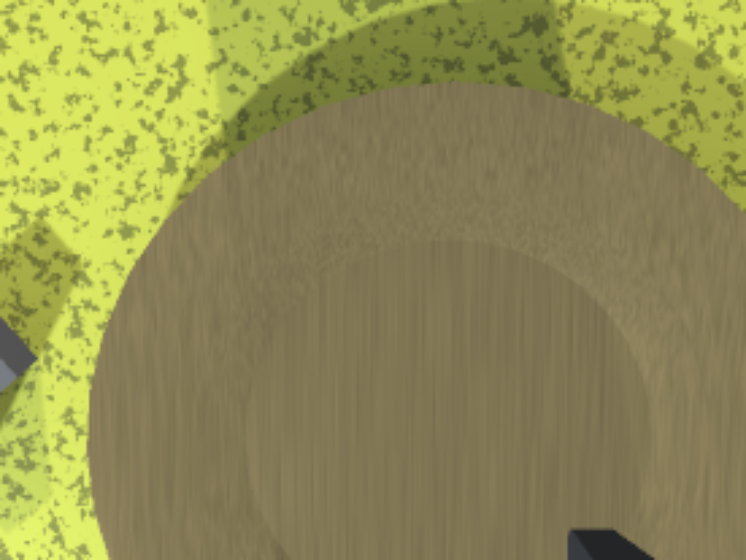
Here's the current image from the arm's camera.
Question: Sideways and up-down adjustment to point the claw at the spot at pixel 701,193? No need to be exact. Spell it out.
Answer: right by eleven centimetres; up by five centimetres

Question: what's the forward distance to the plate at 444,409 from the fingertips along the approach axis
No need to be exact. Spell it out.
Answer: twelve centimetres

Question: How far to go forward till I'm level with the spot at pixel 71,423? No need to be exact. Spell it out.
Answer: thirteen centimetres

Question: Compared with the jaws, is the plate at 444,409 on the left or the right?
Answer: right

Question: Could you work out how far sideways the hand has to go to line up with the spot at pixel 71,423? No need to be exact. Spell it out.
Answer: left by seven centimetres

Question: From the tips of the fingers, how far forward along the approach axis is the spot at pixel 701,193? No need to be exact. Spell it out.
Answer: eleven centimetres

